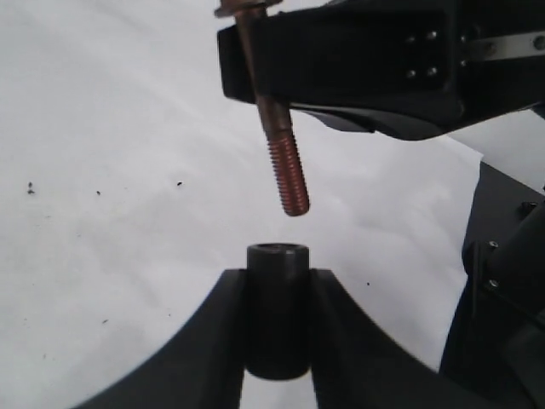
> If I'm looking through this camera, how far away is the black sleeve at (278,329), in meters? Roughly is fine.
Around 0.10 meters
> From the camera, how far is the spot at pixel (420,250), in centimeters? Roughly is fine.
Around 39 centimeters
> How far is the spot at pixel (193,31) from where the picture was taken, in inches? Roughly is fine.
Around 24 inches
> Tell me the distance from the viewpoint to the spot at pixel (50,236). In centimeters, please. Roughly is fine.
Around 26 centimeters
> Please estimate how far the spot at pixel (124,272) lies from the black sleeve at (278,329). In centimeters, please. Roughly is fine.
Around 18 centimeters
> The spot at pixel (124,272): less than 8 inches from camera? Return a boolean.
False
